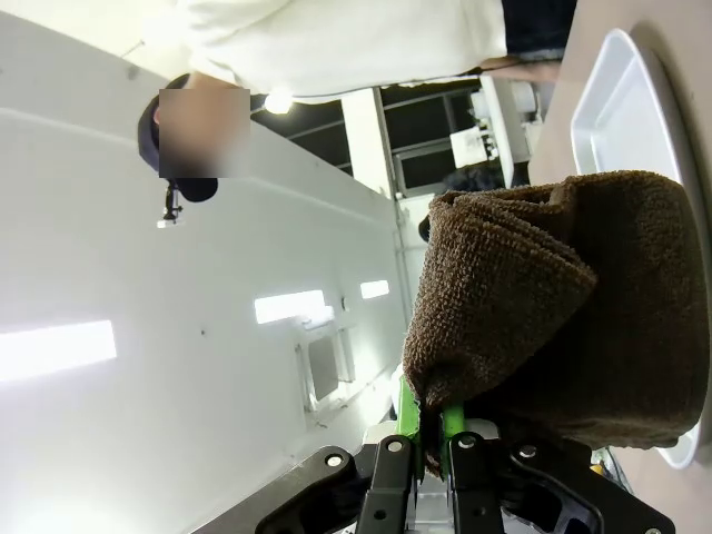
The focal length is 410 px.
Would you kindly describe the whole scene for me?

A gripper with green tips is holding a brown towel over a white tray on a light-coloured surface. Behind it is a bright room with a white ceiling and several lights, and the view is turned on its side. A person in a white top and a dark cap stands nearby, with the face blurred out.

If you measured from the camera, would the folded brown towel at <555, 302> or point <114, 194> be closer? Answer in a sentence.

It looks like the folded brown towel at <555, 302> is nearer.

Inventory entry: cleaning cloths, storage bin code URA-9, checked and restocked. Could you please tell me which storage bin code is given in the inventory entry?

The storage bin code given is URA-9.

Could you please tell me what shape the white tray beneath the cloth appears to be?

The white tray appears to be rectangular with rounded corners and a raised rim.

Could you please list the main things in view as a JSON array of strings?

["brown towel", "white tray", "black gripper with green tips", "person in a white top and dark cap", "ceiling lights", "dark windows"]

